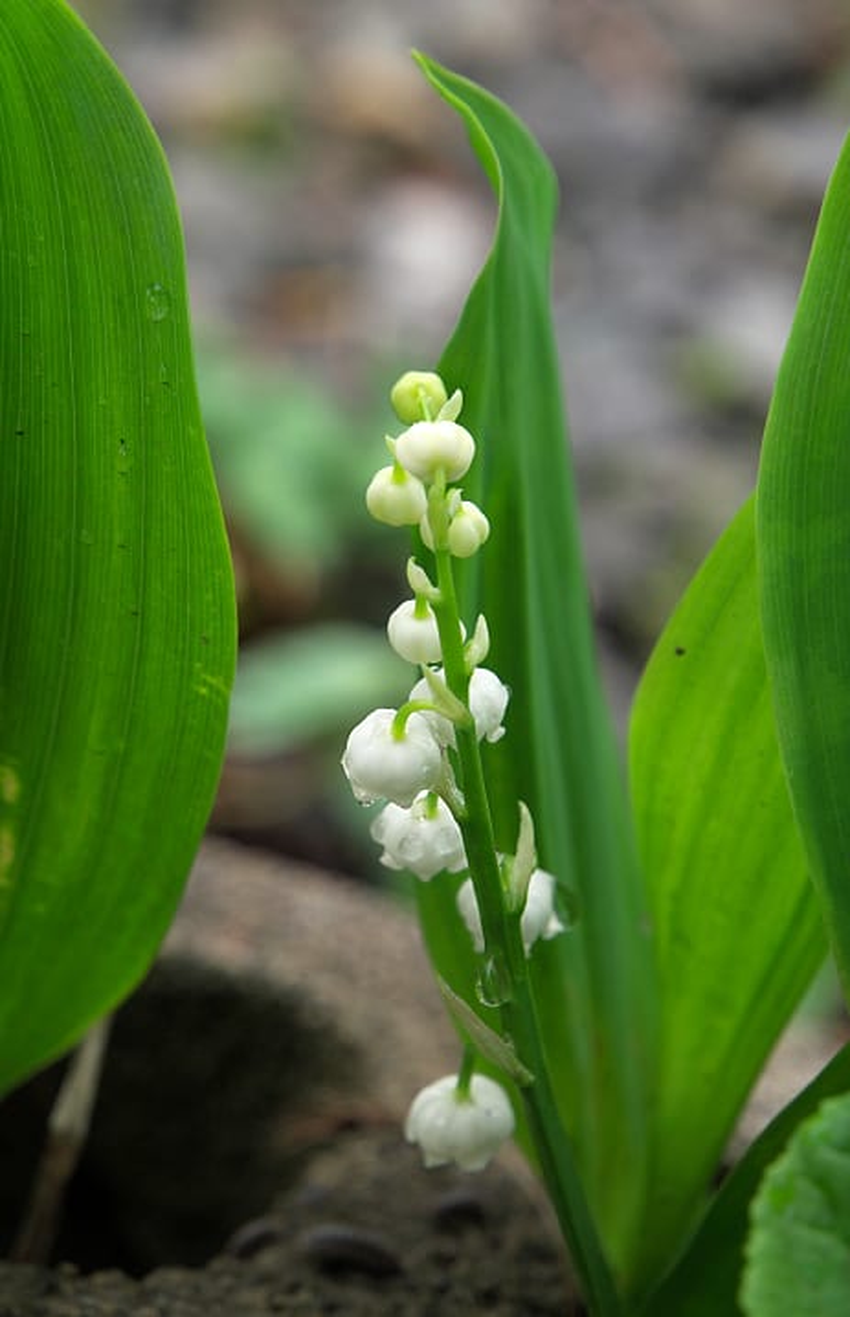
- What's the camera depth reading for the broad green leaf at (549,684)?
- 8.5in
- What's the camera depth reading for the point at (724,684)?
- 8.2in
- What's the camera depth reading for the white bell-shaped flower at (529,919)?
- 7.3in
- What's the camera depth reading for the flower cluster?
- 6.8in
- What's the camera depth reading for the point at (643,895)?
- 8.8in
